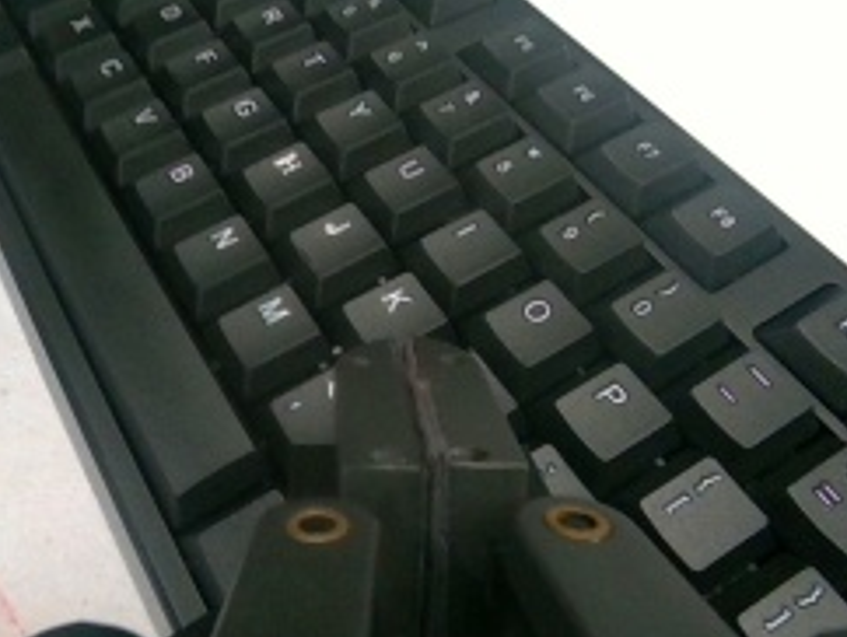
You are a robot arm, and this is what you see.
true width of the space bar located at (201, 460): 1.7 centimetres.
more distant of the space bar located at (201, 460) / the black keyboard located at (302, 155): The black keyboard.
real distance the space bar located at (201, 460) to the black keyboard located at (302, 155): 6.4 centimetres.
